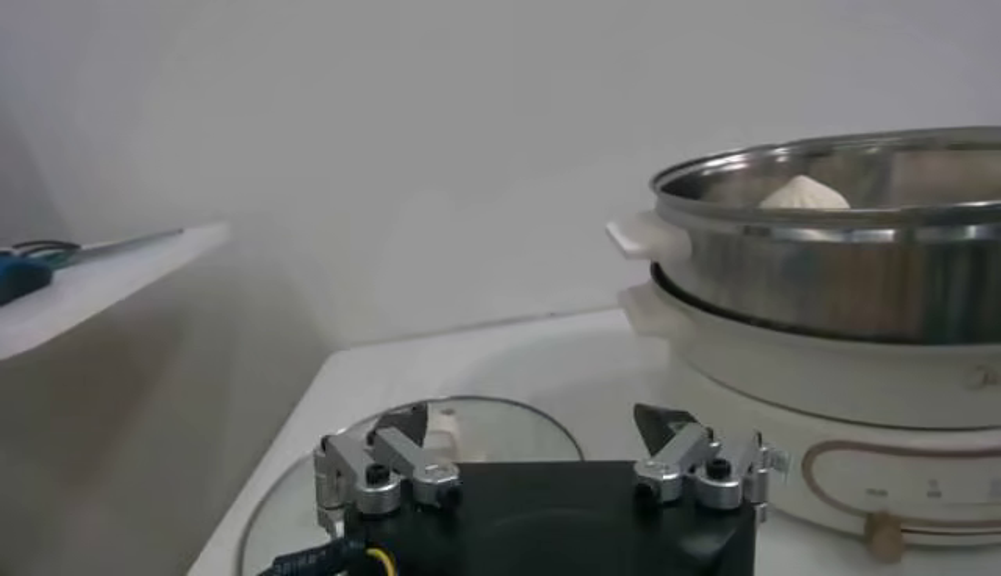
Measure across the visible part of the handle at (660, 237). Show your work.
Physical span ≈ 5.5 cm
Edges: (610, 237), (688, 237)
Apparent span = 688 - 610 = 78 px
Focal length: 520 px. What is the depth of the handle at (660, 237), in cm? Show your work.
Distance = focal length × physical span / apparent span = 520 × 5.5 / 78 = 36.7 cm
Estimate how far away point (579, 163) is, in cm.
67.2
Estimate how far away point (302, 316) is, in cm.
73.4
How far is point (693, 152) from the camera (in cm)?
67.3
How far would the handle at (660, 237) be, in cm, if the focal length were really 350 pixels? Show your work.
Distance = focal length × physical span / apparent span = 350 × 5.5 / 78 = 24.7 cm
